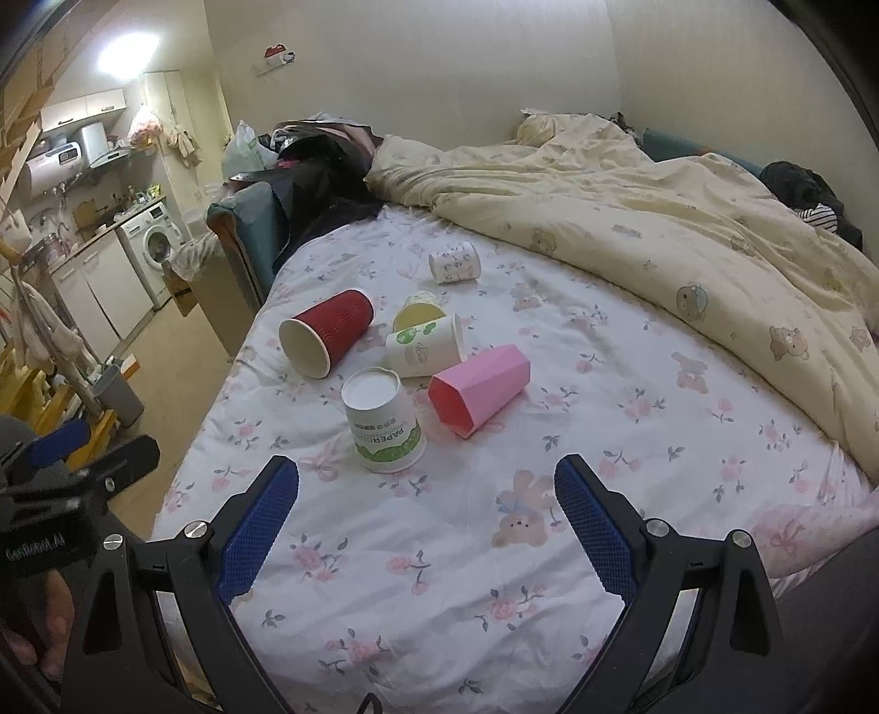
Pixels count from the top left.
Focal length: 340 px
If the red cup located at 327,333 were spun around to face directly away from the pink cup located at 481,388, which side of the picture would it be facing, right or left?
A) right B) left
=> B
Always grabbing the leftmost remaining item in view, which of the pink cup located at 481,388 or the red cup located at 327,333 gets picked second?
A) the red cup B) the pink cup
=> B
